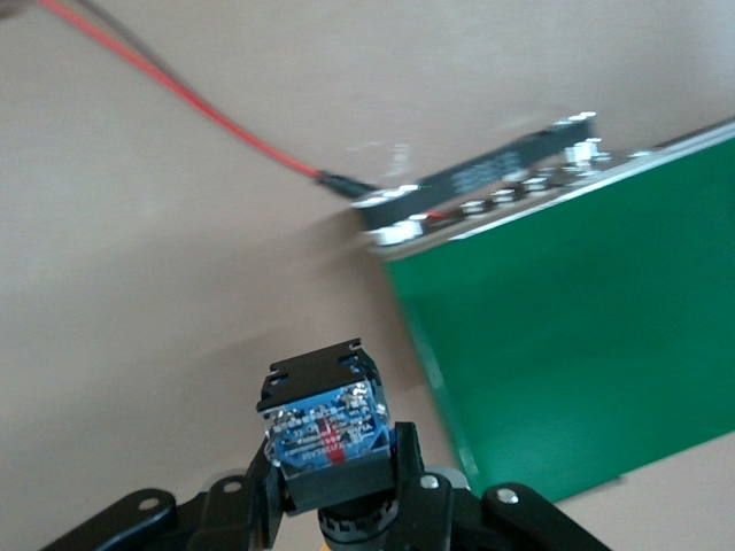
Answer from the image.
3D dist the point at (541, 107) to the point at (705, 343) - 0.146 m
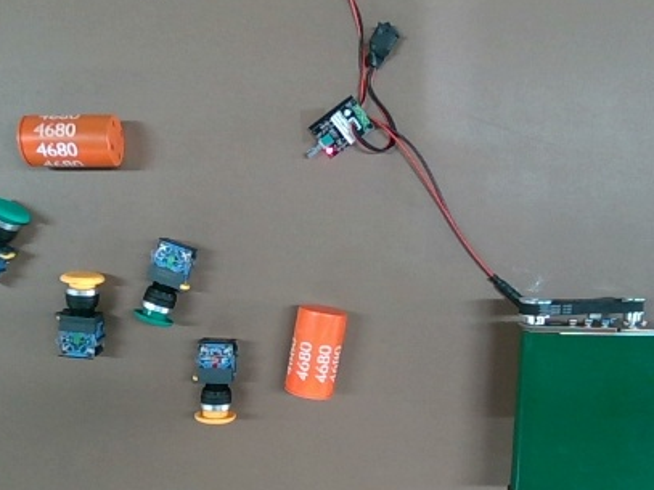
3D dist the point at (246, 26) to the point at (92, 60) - 0.145 m
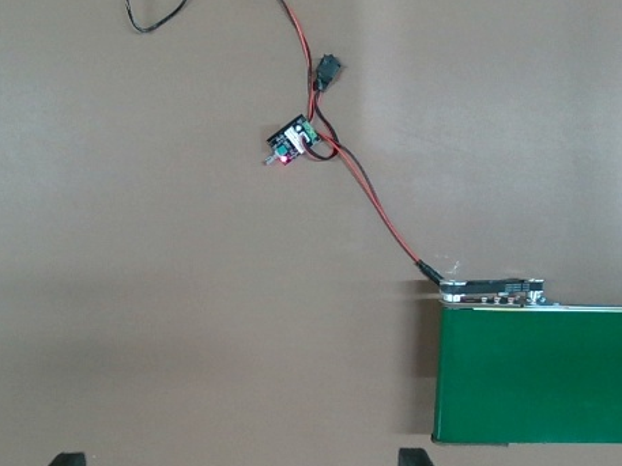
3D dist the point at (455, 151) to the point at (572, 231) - 0.168 m
